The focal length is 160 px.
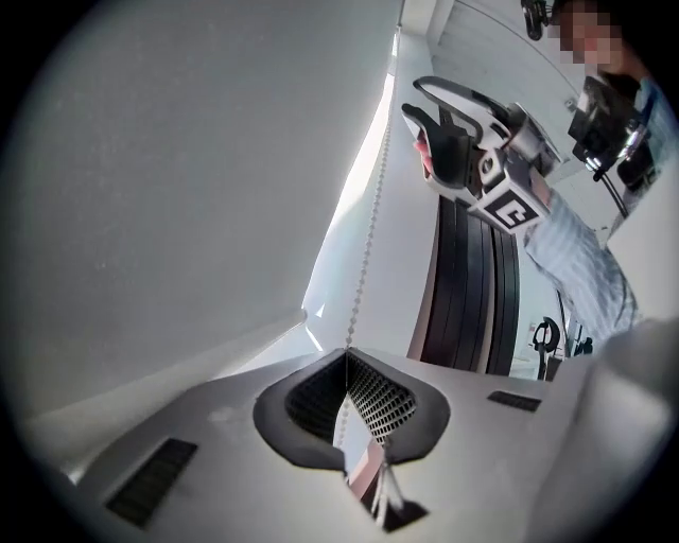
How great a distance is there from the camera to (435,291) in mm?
258

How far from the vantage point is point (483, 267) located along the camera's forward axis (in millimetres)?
381

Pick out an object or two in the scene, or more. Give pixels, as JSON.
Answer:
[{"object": "bead chain", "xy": [371, 228]}]

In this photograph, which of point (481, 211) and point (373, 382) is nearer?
point (373, 382)

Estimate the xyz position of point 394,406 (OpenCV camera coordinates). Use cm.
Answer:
(2.5, 6.6, 6.2)

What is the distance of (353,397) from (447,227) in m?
0.314

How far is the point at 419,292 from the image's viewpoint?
0.662ft

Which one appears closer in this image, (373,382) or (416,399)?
(416,399)

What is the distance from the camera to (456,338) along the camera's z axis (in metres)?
0.256

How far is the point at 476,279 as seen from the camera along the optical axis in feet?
1.218

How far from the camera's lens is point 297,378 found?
67 mm

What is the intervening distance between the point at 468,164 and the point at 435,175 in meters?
0.039

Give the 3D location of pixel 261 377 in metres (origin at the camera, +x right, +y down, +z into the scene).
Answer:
(-0.039, 0.052, 0.065)

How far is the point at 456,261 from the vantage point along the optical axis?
0.268 m

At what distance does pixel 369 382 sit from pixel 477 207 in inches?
7.57

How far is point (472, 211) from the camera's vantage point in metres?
0.146

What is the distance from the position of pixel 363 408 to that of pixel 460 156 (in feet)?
0.789

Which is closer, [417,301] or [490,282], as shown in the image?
[417,301]
